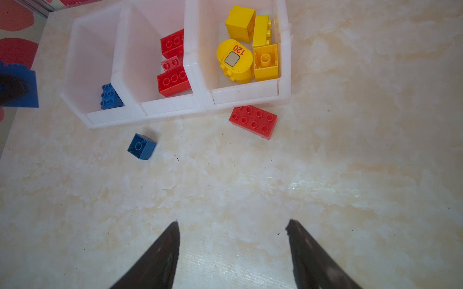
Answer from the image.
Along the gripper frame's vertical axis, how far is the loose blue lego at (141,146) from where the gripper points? Down by 42 mm
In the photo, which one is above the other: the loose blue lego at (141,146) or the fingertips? The loose blue lego at (141,146)
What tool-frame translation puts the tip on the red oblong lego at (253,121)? Right by 28 mm, up by 8 mm, forward by 153 mm
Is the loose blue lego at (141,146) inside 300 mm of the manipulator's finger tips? Yes
